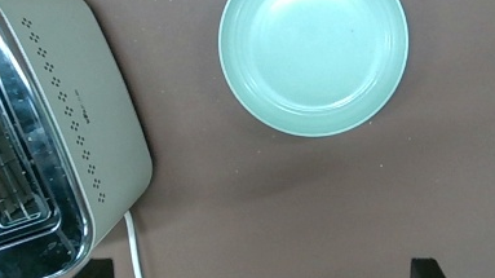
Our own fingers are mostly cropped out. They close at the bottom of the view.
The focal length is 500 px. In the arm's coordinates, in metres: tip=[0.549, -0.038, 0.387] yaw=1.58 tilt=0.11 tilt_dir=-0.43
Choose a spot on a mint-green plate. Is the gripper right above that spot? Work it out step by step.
Mint-green plate: at (313, 25)
Where the gripper would land: (303, 68)
Offset right in the picture ≈ 0.010 m
Offset up in the picture ≈ 0.048 m
Picture right, in the arm's axes = (cos(yaw), sin(yaw)) = (cos(1.58), sin(1.58)) = (-0.009, 1.000)
Picture up, in the arm's axes = (-sin(yaw), cos(yaw)) = (-1.000, -0.009)
Move = offset right * picture right + offset up * picture up = 0.010 * (-0.009, 1.000) + 0.048 * (-1.000, -0.009) = (-0.048, 0.010) m
New position = tip + move = (0.549, -0.038) + (-0.048, 0.010) = (0.501, -0.028) m
Length of the move = sqrt((-0.048)^2 + 0.010^2) = 0.049 m
Lined up (within 0.02 m)? 0.049 >= 0.02, so no
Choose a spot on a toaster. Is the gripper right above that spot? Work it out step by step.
Toaster: at (12, 67)
Where the gripper would land: (303, 68)
Offset right in the picture ≈ -0.214 m
Offset up in the picture ≈ 0.034 m
Picture right, in the arm's axes = (cos(yaw), sin(yaw)) = (cos(1.58), sin(1.58)) = (-0.009, 1.000)
Picture up, in the arm's axes = (-sin(yaw), cos(yaw)) = (-1.000, -0.009)
Move = offset right * picture right + offset up * picture up = -0.214 * (-0.009, 1.000) + 0.034 * (-1.000, -0.009) = (-0.032, -0.214) m
New position = tip + move = (0.549, -0.038) + (-0.032, -0.214) = (0.517, -0.252) m
Length of the move = sqrt((-0.032)^2 + (-0.214)^2) = 0.216 m
Lined up (within 0.02 m)? 0.216 >= 0.02, so no
